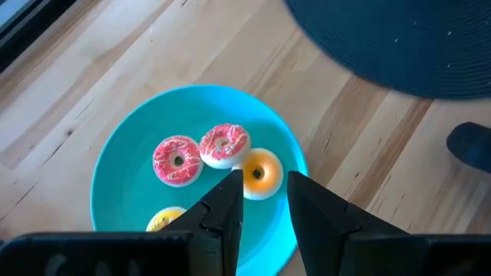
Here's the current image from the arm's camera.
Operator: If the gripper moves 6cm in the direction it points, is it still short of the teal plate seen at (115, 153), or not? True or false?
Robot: True.
